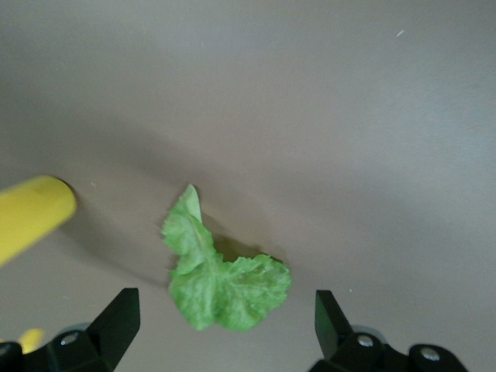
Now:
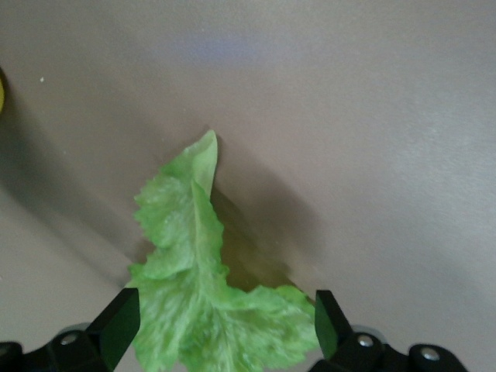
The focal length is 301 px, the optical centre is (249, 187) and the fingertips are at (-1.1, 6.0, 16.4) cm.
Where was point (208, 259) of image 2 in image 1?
[209, 252]
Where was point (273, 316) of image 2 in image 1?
[258, 275]
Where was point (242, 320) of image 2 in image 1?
[242, 283]
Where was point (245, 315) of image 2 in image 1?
[243, 280]
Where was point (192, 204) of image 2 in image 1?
[192, 226]
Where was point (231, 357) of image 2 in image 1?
[243, 307]
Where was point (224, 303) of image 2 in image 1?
[225, 273]
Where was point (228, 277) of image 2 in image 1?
[223, 259]
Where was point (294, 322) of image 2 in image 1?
[271, 275]
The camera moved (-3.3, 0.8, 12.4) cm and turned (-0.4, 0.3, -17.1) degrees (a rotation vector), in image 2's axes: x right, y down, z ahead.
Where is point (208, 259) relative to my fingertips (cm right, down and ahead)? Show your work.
In image 1: (209, 252)
Lens distortion: small
Corrected for the turn = (209, 252) rotated by (0.4, -0.3, 17.1) degrees = (190, 235)
Shift in y = 235 - 259 = -24 px
Pixels from centre = 235 - 187 = 48 px
Depth = (focal length * move down - pixels from centre * move ahead) / shift = (301 * 0.8 - 48 * 12.4) / (-24) = (240.8 - 595.2) / (-24) = -354.4 / (-24) = 14.8 cm
Right of the camera = (x - centre x) * depth / focal length = (208 - 249) * 14.8 / 301 = -2.0 cm
Down from the camera = (y - centre y) * depth / focal length = (259 - 187) * 14.8 / 301 = 3.5 cm
Offset = (right, down, depth) - fingertips = (-2.0, 3.5, 14.8) - (-1.1, 6.0, 16.4) = (-0.9, -2.5, -1.6) cm
If I closed now, would that point be between the fingertips? no
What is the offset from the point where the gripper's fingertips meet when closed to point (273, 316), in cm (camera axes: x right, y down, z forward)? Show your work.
In image 1: (258, 275)
Lens distortion: small
Corrected for the turn = (258, 275) rotated by (0.4, -0.3, 17.1) degrees = (231, 271)
Shift in y = 271 - 316 = -45 px
Pixels from centre = 271 - 187 = 84 px
Depth = (focal length * move down - pixels from centre * move ahead) / shift = (301 * 0.8 - 84 * 12.4) / (-45) = (240.8 - 1041.6) / (-45) = -800.8 / (-45) = 17.8 cm
Right of the camera = (x - centre x) * depth / focal length = (273 - 249) * 17.8 / 301 = 1.4 cm
Down from the camera = (y - centre y) * depth / focal length = (316 - 187) * 17.8 / 301 = 7.6 cm
Offset = (right, down, depth) - fingertips = (1.4, 7.6, 17.8) - (-1.1, 6.0, 16.4) = (2.5, 1.6, 1.4) cm
If I closed now, would that point be between the fingertips? no
